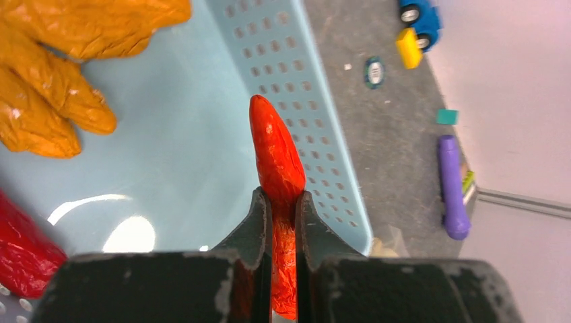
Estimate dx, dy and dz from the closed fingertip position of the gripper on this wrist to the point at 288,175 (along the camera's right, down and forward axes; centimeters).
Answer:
(0.1, -1.3, -2.2)

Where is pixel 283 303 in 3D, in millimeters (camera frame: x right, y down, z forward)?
(-3, 56, 116)

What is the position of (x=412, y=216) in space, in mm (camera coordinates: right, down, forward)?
(214, 95, 508)

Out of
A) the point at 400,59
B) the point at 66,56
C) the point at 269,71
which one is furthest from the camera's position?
the point at 400,59

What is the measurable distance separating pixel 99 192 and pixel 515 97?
595 millimetres

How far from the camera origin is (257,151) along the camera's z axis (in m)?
0.128

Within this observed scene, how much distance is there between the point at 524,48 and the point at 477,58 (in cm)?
6.0

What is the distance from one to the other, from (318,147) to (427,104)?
0.336 metres

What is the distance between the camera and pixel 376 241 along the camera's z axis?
435 millimetres

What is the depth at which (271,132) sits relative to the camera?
0.408 feet

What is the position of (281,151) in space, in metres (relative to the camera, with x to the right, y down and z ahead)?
(-0.004, -0.005, 0.126)

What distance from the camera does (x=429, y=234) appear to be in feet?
1.885

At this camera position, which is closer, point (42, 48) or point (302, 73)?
point (42, 48)

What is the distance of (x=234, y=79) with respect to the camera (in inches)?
9.35

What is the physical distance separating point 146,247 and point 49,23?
148 millimetres

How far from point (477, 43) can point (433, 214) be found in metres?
0.315

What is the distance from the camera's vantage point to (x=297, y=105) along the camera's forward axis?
8.72 inches

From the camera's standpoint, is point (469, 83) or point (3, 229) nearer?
point (3, 229)

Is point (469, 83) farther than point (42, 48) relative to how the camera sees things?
Yes

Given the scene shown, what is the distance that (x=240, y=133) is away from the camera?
24.9 centimetres

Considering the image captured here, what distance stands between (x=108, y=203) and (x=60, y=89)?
76mm

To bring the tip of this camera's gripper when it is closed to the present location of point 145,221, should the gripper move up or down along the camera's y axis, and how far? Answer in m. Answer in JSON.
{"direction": "down", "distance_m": 0.024}

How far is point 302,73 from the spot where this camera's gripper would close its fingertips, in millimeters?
93

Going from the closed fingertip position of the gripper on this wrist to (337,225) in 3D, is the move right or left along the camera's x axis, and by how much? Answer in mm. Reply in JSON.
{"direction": "right", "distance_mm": 46}

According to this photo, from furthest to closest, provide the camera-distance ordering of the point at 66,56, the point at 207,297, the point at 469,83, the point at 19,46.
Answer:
the point at 469,83 > the point at 66,56 > the point at 19,46 > the point at 207,297

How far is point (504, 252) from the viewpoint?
0.710 meters

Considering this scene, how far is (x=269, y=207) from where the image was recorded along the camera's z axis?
4.67 inches
